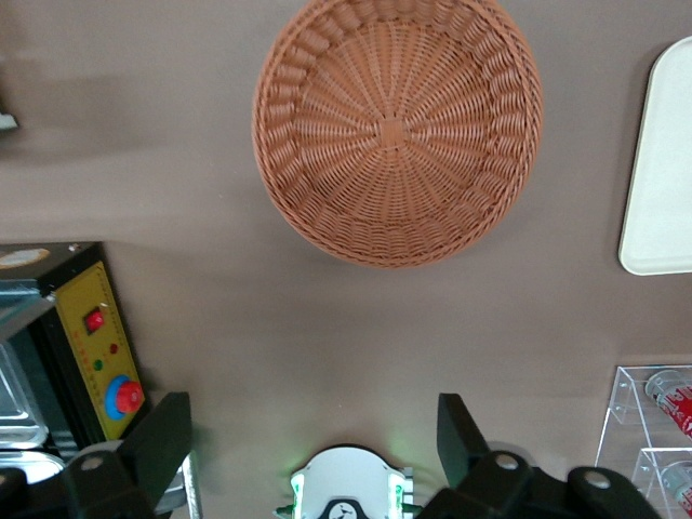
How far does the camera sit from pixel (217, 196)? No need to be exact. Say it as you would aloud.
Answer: fifty-two centimetres
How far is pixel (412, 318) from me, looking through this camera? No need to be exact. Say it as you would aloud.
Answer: fifty-seven centimetres
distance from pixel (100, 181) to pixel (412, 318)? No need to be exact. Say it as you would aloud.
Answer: forty-four centimetres
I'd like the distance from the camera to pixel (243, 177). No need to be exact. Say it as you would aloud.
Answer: fifty-one centimetres
